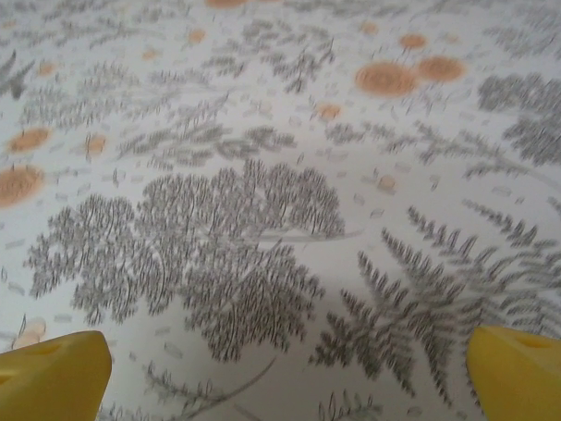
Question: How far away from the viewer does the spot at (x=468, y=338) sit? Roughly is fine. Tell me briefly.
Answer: Estimated at 14 cm.

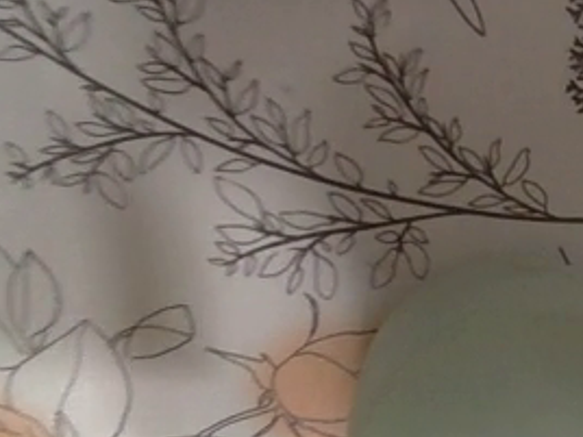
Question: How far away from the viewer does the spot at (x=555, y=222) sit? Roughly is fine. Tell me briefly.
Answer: Estimated at 10 cm.

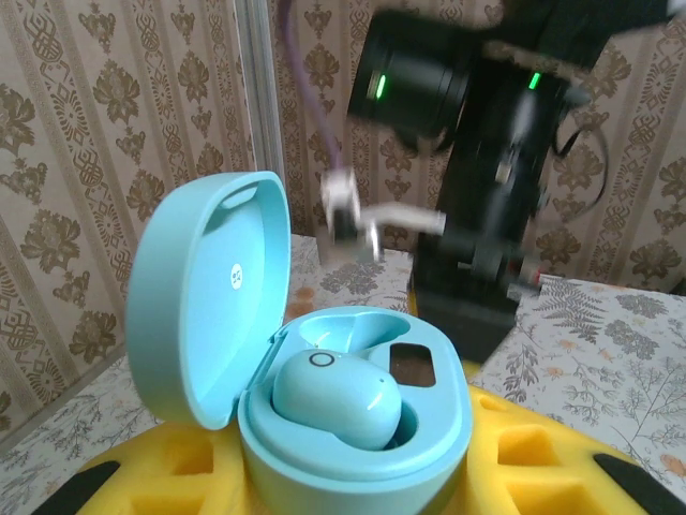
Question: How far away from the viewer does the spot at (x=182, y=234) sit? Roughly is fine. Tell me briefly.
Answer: Estimated at 6 cm.

